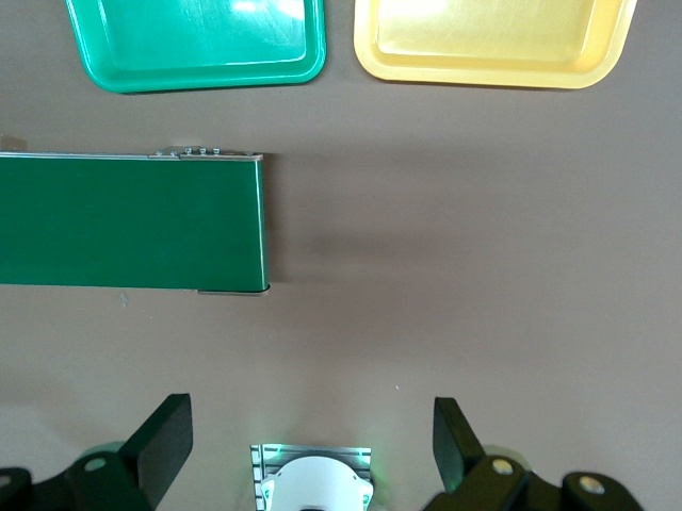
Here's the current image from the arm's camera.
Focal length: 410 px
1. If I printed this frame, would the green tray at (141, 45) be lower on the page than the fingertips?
no
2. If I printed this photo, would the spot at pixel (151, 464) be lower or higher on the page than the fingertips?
lower
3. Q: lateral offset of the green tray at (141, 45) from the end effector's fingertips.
20.2 cm to the left
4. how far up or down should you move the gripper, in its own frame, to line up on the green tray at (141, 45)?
25.3 cm up
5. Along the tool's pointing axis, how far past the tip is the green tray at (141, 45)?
30.5 cm
